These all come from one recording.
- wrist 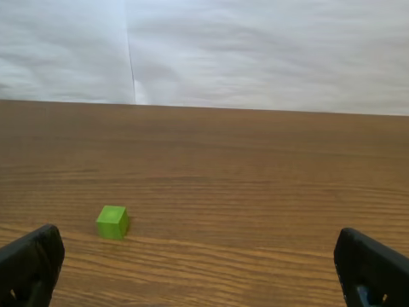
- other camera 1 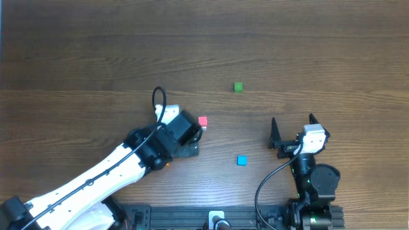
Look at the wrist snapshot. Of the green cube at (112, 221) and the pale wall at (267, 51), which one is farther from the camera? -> The farther one is the pale wall.
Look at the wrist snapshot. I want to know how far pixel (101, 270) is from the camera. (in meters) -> I'd say 0.28 m.
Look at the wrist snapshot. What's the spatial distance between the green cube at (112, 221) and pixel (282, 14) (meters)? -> About 0.48 m.
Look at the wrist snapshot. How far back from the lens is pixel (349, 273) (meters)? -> About 0.09 m.
